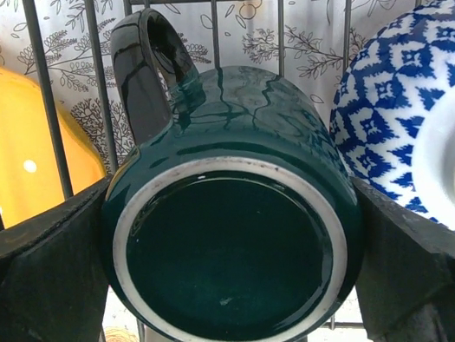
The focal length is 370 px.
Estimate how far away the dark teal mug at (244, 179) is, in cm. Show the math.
Physical size ~ 6.5 cm
Edge pixels: (118, 172), (352, 186)
Size in pixels = sqrt((352 - 118)**2 + (186 - 172)**2) = 234 px
Distance = focal length * physical size / size in pixels = 370 * 6.5 / 234 = 10.3 cm
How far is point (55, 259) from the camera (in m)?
0.086
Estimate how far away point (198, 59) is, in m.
0.201
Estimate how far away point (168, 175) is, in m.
0.097
